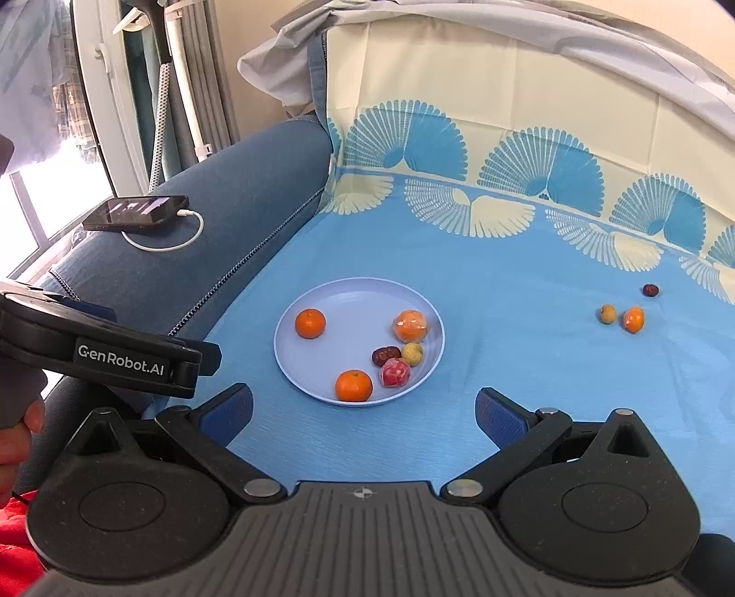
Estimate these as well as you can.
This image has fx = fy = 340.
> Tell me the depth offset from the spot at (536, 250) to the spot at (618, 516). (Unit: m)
-0.505 meters.
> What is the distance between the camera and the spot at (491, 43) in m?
0.488 meters.
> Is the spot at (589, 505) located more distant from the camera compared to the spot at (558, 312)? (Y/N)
N.
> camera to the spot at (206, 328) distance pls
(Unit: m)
0.424 meters.
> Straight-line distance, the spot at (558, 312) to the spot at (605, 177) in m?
0.367 meters.
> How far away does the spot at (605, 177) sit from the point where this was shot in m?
0.541 meters.
